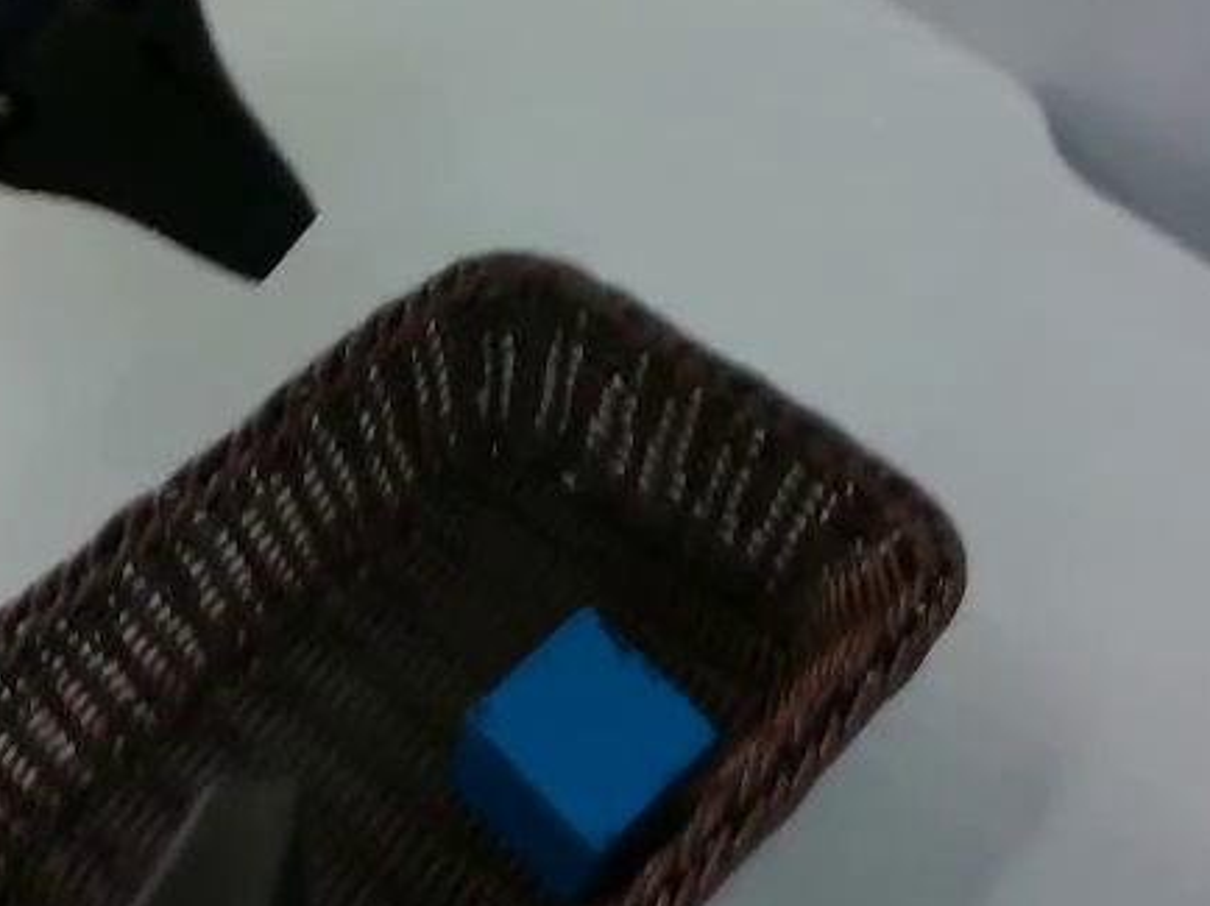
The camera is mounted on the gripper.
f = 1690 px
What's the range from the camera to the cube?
Roughly 0.452 metres
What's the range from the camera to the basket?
Roughly 0.480 metres
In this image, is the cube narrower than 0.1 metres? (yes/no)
Yes
